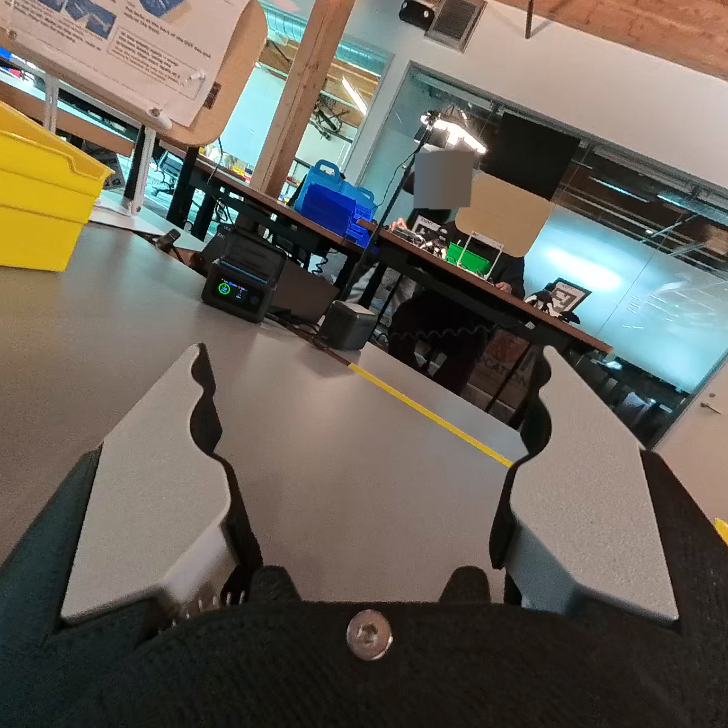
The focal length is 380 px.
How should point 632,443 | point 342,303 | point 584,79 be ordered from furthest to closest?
point 584,79, point 342,303, point 632,443

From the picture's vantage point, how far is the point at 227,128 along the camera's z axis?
426.3 centimetres

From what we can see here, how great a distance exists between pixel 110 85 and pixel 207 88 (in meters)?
0.123

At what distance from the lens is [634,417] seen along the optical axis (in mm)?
3552

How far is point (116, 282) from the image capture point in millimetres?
397

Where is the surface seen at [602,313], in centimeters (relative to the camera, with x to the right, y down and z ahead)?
(217.5, -45.0, 342.7)

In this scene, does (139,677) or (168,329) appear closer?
(139,677)

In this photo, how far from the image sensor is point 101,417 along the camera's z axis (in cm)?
21.6

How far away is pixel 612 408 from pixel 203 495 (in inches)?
169.50

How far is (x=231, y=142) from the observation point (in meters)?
4.293

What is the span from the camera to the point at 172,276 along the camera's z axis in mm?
491

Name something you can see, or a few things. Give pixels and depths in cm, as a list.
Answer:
- lit screen (231, 288): 45.3 cm
- grey table (41, 358): 23.9 cm
- small dark box (346, 324): 52.8 cm

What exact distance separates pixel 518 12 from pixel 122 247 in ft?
14.165

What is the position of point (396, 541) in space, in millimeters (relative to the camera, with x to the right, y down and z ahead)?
(21, 112, 236)

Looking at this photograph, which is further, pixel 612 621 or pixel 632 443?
pixel 632 443

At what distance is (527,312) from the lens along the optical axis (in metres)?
1.576

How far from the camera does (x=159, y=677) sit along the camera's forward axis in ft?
0.152

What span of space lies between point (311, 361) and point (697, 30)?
431.0cm
